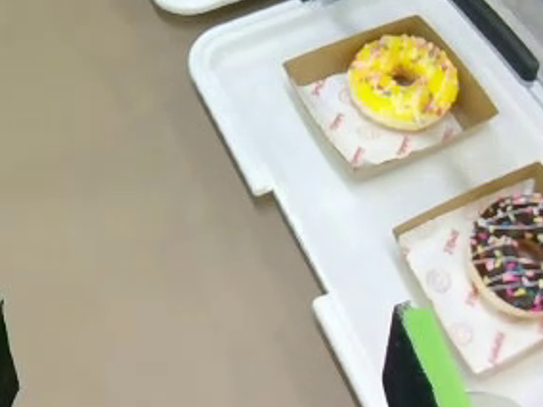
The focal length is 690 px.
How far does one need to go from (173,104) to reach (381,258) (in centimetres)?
23.6

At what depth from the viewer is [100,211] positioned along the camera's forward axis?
0.56 metres

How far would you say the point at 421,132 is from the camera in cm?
57.6

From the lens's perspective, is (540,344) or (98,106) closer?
(540,344)

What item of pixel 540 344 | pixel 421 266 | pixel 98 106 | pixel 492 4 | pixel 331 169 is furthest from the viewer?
pixel 98 106

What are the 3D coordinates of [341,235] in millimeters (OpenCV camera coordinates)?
(55, 26, 539)

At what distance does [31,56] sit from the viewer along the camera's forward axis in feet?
2.15

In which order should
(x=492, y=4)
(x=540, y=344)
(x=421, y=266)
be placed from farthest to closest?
(x=421, y=266) > (x=540, y=344) > (x=492, y=4)

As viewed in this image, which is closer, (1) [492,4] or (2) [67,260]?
(1) [492,4]

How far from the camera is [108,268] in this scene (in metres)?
0.54

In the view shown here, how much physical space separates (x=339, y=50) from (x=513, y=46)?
250 millimetres

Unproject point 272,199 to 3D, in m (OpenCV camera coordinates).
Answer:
(0.001, -0.003, 0.566)

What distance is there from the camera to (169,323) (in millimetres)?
515

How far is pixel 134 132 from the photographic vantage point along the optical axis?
60.3 centimetres

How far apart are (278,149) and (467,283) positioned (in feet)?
0.62

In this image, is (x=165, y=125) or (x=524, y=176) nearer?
(x=524, y=176)

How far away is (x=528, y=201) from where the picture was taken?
0.51 meters

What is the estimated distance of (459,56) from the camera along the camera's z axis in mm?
607

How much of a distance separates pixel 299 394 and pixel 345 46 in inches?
12.07

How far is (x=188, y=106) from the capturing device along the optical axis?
0.62m

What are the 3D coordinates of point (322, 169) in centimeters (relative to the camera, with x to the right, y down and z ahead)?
(4.2, -2.8, 57.0)

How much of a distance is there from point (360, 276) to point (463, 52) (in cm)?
24.3

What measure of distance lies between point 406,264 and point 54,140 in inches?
12.81
